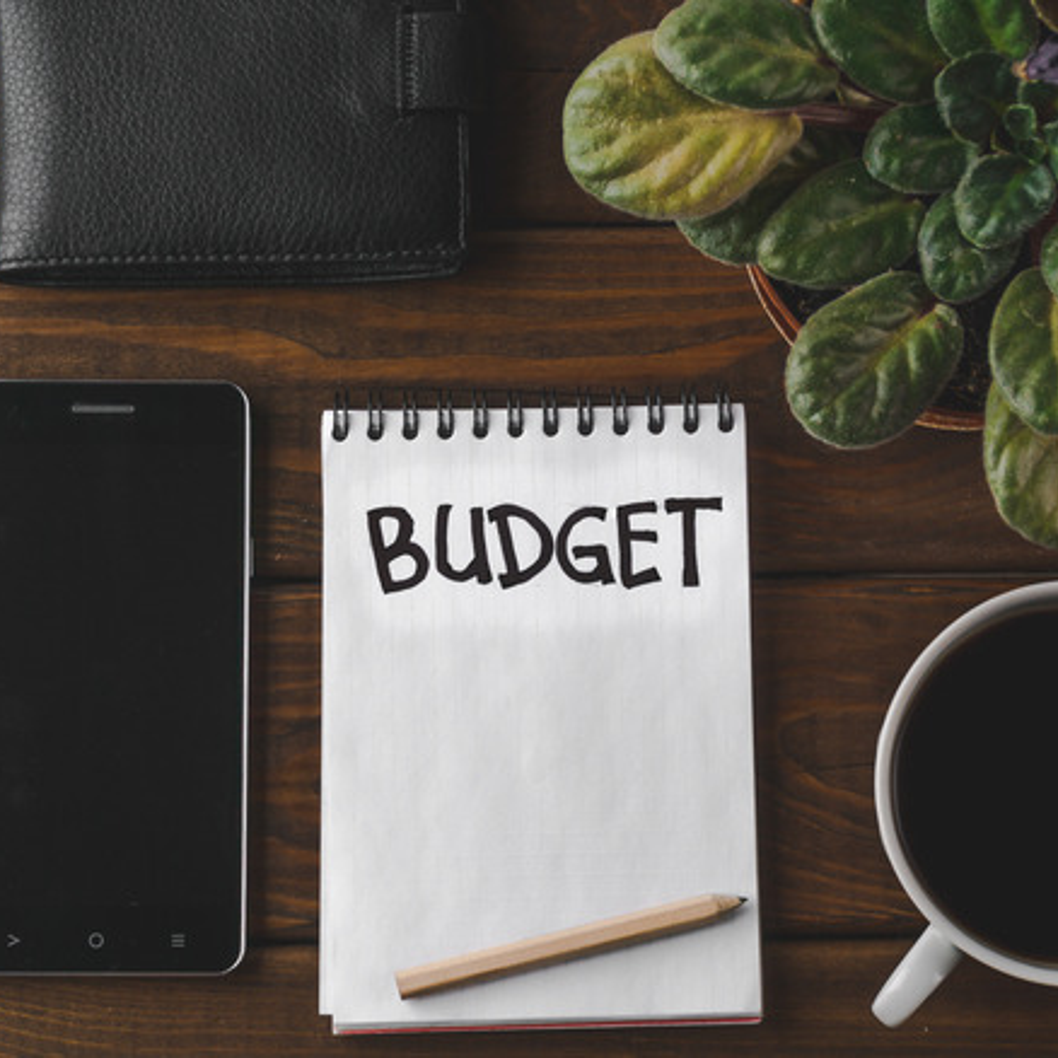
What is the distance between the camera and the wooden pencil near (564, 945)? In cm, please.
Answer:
About 46.3 cm.
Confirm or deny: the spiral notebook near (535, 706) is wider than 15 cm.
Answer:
No.
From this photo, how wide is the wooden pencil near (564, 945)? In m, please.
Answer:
Looks like 0.007 m.
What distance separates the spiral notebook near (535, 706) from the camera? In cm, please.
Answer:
46.9 cm or so.
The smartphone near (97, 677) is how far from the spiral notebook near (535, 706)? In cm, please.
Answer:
It's about 10.8 cm.
